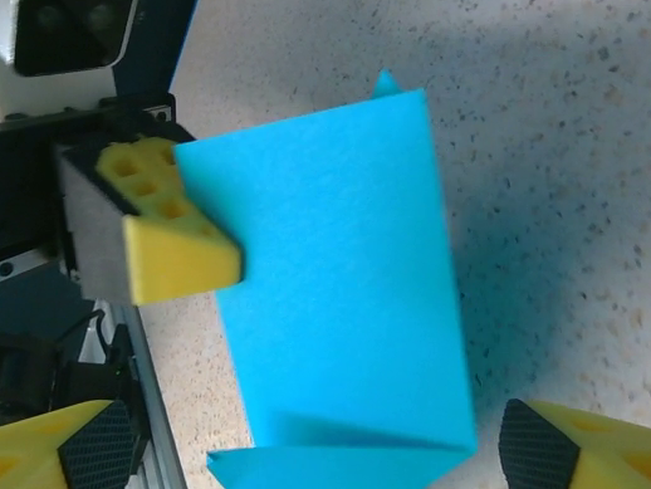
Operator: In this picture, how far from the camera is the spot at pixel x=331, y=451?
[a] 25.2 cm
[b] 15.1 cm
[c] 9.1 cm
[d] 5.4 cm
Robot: [b]
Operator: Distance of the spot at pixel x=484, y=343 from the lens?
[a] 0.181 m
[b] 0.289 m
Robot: [a]
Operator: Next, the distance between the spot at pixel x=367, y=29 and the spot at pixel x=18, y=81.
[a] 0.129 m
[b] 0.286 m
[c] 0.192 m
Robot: [c]
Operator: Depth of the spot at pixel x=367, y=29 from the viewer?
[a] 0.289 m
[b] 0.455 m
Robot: [a]
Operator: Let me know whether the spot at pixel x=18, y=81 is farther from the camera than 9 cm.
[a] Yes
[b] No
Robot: [a]
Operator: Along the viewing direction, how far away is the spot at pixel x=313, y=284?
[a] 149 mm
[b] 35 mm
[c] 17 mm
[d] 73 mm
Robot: [a]
